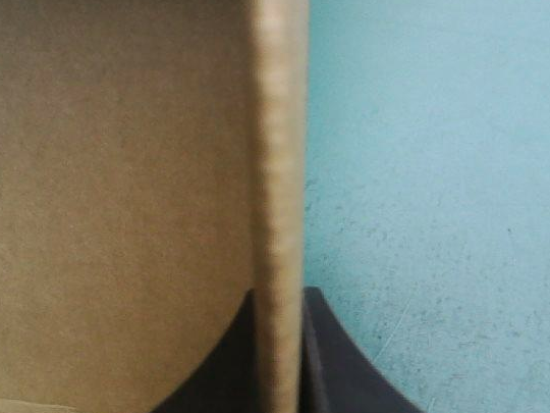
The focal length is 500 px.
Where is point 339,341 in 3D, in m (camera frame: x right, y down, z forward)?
(0.012, 0.025, 0.095)

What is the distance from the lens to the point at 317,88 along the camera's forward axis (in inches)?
16.41

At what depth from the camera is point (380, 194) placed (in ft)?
1.241

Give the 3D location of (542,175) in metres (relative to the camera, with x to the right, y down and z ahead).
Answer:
(0.193, -0.022, 0.364)

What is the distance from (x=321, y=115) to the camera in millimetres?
408

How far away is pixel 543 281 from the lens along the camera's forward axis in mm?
340

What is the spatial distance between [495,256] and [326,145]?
0.147m

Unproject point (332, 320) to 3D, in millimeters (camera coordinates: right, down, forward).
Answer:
(11, 23, 100)

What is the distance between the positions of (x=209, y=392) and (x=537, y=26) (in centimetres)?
43.5

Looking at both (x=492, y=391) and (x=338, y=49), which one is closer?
(x=492, y=391)

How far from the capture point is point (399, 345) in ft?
1.118

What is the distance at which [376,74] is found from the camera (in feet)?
1.355

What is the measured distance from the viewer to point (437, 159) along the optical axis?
0.381 metres

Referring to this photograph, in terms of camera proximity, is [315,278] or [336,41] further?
[336,41]

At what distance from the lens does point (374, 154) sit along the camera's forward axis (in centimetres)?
38.9

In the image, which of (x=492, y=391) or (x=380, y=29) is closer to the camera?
(x=492, y=391)

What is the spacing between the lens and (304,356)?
0.091 m

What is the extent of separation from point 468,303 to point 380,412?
297 mm

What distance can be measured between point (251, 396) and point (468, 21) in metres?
0.420

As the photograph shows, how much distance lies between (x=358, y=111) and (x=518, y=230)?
0.487 feet
